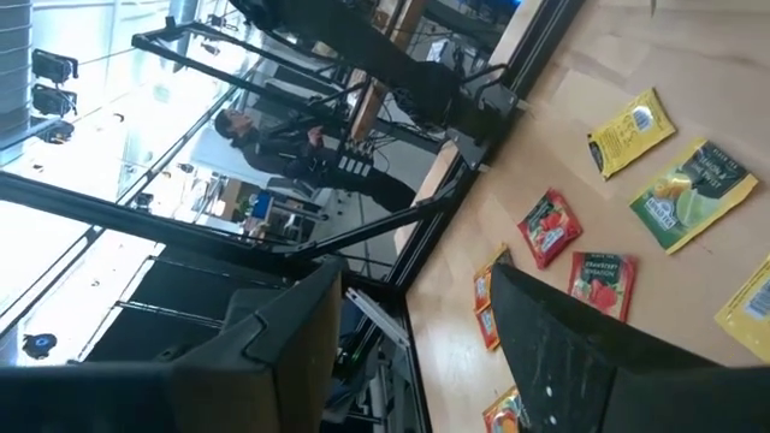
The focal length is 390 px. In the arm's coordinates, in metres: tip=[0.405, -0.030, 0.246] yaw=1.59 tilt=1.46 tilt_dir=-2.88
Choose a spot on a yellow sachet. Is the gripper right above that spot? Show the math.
Yellow sachet: at (640, 128)
Going straight down, the gripper lands: right of the image
Offset right in the image ≈ 0.034 m, after correcting for the viewing angle (in raw pixels, the point is left of the landing spot)
Offset up in the image ≈ 0.261 m
Image right, in the arm's axes = (cos(yaw), sin(yaw)) = (cos(1.59), sin(1.59)) = (-0.019, 1.000)
Image up, in the arm's axes = (-sin(yaw), cos(yaw)) = (-1.000, -0.019)
Move = offset right × image right + offset up × image up = 0.034 × (-0.019, 1.000) + 0.261 × (-1.000, -0.019) = (-0.262, 0.029) m
Goal = tip + move = (0.405, -0.030) + (-0.262, 0.029) = (0.143, -0.001) m
Distance to move = √((-0.262)² + 0.029²) = 0.264 m
Lined up (within 0.02 m)? 0.264 ≥ 0.02, so no
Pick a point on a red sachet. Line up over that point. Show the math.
Red sachet: at (549, 227)
Going straight down, the gripper lands: right of the image
Offset right in the image ≈ -0.099 m
Offset up in the image ≈ 0.267 m
Image right, in the arm's axes = (cos(yaw), sin(yaw)) = (cos(1.59), sin(1.59)) = (-0.019, 1.000)
Image up, in the arm's axes = (-sin(yaw), cos(yaw)) = (-1.000, -0.019)
Move = offset right × image right + offset up × image up = -0.099 × (-0.019, 1.000) + 0.267 × (-1.000, -0.019) = (-0.265, -0.104) m
Goal = tip + move = (0.405, -0.030) + (-0.265, -0.104) = (0.140, -0.134) m
Distance to move = √((-0.265)² + (-0.104)²) = 0.285 m
Lined up already (within 0.02 m)? 0.285 ≥ 0.02, so no
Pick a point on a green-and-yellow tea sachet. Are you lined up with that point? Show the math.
Green-and-yellow tea sachet: at (704, 182)
Going straight down, the gripper lands: right of the image
Offset right in the image ≈ 0.030 m, after correcting for the viewing angle (in raw pixels, the point is left of the landing spot)
Offset up in the image ≈ 0.173 m
Image right, in the arm's axes = (cos(yaw), sin(yaw)) = (cos(1.59), sin(1.59)) = (-0.019, 1.000)
Image up, in the arm's axes = (-sin(yaw), cos(yaw)) = (-1.000, -0.019)
Move = offset right × image right + offset up × image up = 0.030 × (-0.019, 1.000) + 0.173 × (-1.000, -0.019) = (-0.174, 0.027) m
Goal = tip + move = (0.405, -0.030) + (-0.174, 0.027) = (0.231, -0.003) m
Distance to move = √((-0.174)² + 0.027²) = 0.176 m
Lined up (within 0.02 m)? 0.176 ≥ 0.02, so no
